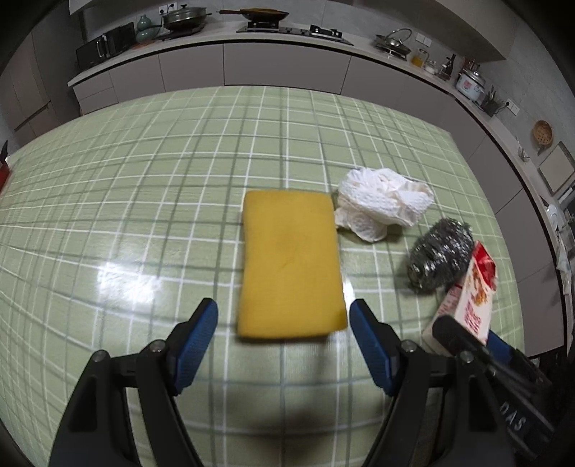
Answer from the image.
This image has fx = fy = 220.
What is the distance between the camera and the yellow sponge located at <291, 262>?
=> 13.0 cm
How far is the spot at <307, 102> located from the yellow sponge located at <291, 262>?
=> 25.5 cm
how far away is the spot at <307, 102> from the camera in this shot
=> 26.4 cm
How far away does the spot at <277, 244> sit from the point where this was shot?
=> 13.4 cm
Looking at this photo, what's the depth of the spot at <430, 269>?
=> 13.0 cm
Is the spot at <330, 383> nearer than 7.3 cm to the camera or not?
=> no
